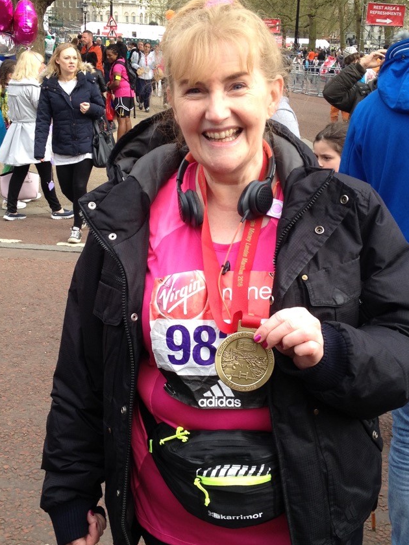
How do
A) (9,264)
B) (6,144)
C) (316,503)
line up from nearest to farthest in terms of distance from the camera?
(316,503) → (9,264) → (6,144)

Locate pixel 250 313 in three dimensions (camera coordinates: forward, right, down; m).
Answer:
(1.73, 0.10, 0.09)

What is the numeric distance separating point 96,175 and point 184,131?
11.5 m

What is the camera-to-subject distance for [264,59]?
1.84 m

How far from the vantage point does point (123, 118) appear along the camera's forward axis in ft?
53.1

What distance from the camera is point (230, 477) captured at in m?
1.71

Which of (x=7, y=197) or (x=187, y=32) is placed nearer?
(x=187, y=32)

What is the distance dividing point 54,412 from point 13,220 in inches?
302

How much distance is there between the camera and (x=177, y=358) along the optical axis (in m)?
1.76

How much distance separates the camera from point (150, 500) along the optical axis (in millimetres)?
1925

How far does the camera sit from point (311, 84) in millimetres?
34041

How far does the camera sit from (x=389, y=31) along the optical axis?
37.9 m

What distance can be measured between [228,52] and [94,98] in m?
6.70

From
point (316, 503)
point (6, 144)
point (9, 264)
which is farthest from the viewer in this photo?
point (6, 144)

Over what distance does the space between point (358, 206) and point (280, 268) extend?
9.0 inches

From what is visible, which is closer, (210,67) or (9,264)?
(210,67)

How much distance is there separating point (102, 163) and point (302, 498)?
21.7 feet

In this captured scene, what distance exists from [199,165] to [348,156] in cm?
106

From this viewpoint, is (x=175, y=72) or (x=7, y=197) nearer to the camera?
(x=175, y=72)

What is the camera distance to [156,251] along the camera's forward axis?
6.16 feet

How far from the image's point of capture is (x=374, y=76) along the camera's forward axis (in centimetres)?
582

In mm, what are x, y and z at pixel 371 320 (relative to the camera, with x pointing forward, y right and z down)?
(1795, 364, 104)

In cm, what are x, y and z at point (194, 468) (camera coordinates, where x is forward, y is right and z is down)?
(173, -2, 41)
